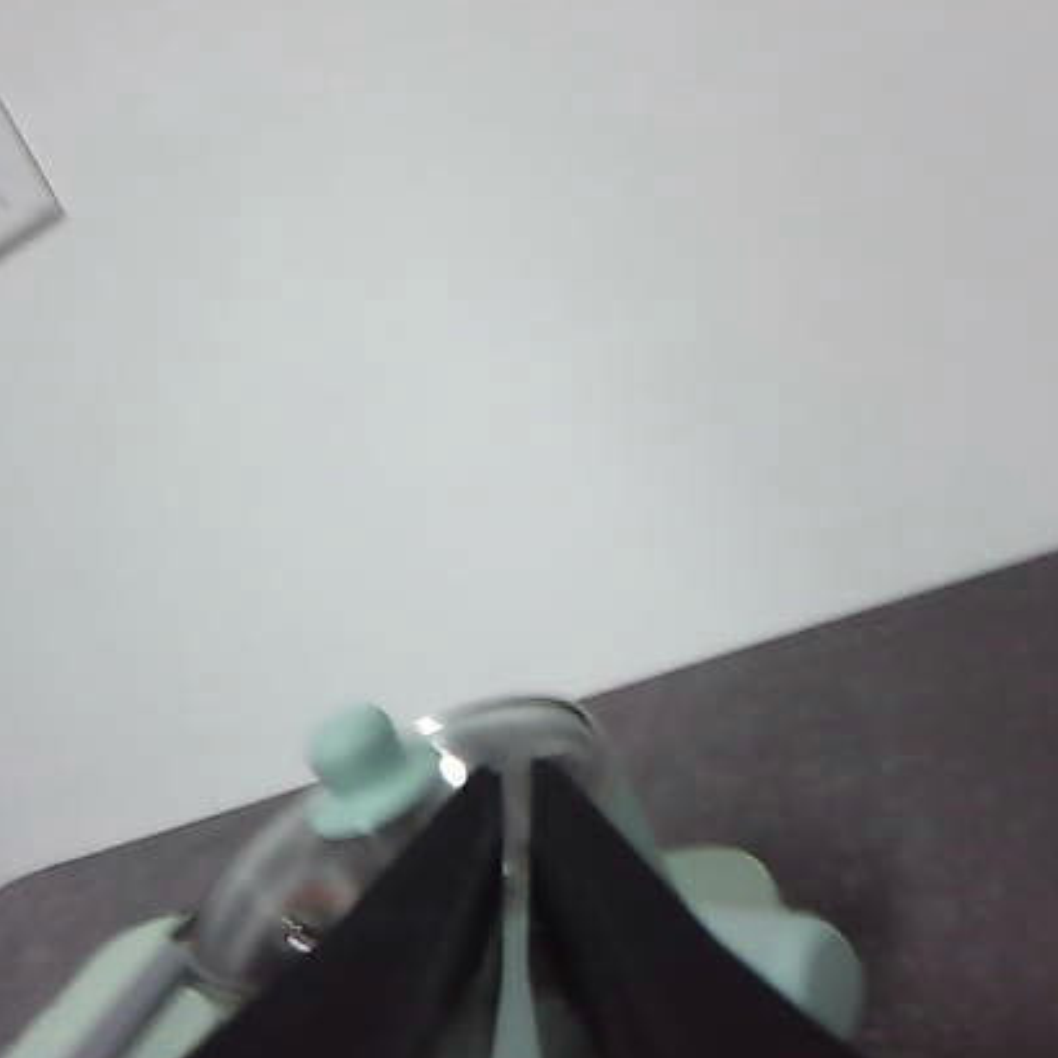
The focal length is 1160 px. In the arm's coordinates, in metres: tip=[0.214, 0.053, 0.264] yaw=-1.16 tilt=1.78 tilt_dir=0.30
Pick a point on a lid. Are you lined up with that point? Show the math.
Lid: pixel (355, 818)
Where the gripper would land, going straight down: below the image
Error right in the image: about -0.092 m
Error up in the image: about 0.248 m
Image right, in the arm's axes = (cos(yaw), sin(yaw)) = (cos(-1.16), sin(-1.16)) = (0.399, -0.917)
Image up, in the arm's axes = (-sin(yaw), cos(yaw)) = (0.917, 0.399)
Move = error right * image right + error up * image up = -0.092 * (0.399, -0.917) + 0.248 * (0.917, 0.399) = (0.191, 0.183) m
Goal = tip + move = (0.214, 0.053) + (0.191, 0.183) = (0.405, 0.236) m
Length of the move = sqrt(0.191^2 + 0.183^2) = 0.265 m
Lined up (within 0.02 m)? 0.265 >= 0.02, so no
